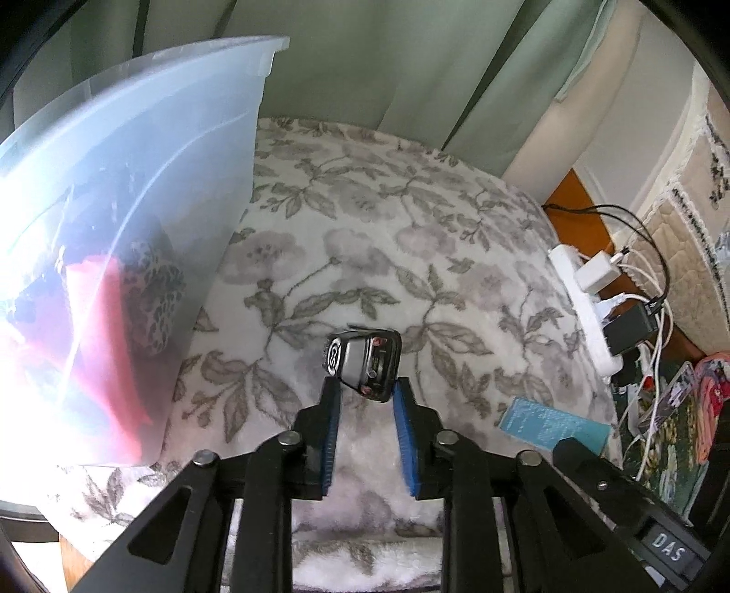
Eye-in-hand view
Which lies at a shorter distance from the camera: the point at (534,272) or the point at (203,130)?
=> The point at (203,130).
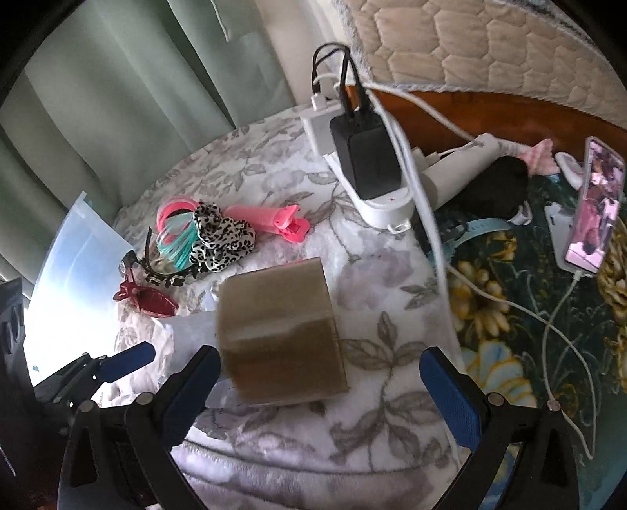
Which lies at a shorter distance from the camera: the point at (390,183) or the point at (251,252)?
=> The point at (390,183).
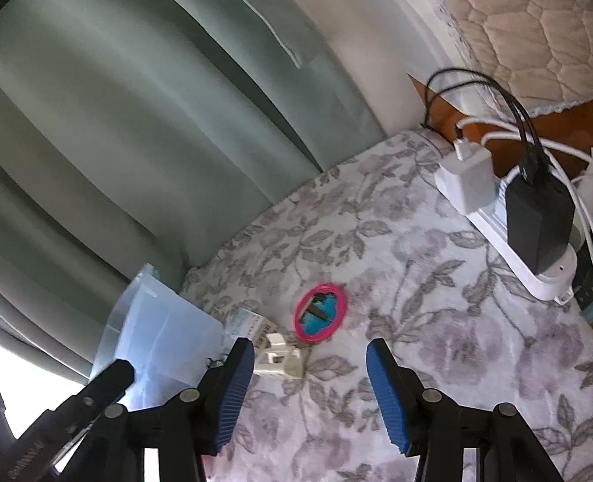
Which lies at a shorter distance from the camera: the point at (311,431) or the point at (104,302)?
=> The point at (311,431).
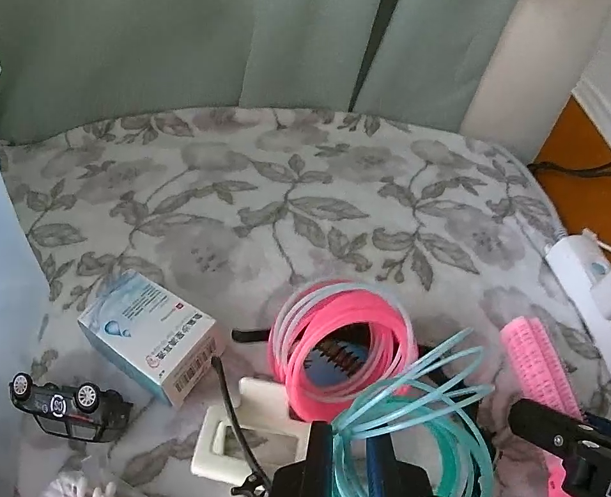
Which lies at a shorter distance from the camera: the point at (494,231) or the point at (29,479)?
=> The point at (29,479).
